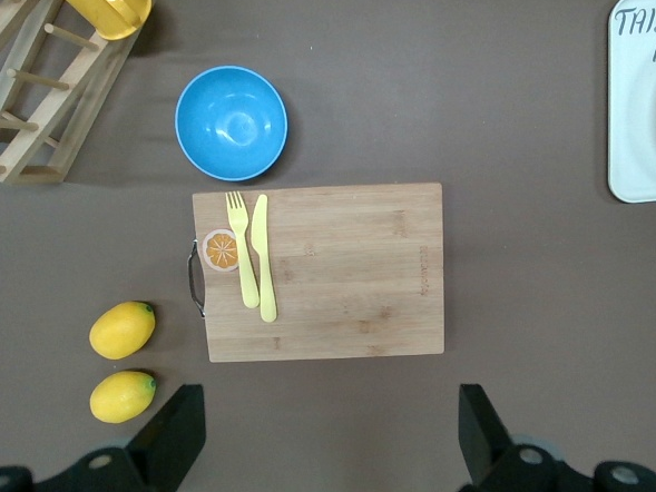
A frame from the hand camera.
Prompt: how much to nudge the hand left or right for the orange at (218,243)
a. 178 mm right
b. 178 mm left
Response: b.

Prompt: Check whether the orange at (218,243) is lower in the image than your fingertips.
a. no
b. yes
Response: a.

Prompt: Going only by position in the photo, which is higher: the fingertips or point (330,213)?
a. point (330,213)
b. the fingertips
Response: a.

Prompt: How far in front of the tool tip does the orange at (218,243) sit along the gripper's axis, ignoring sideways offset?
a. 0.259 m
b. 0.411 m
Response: b.

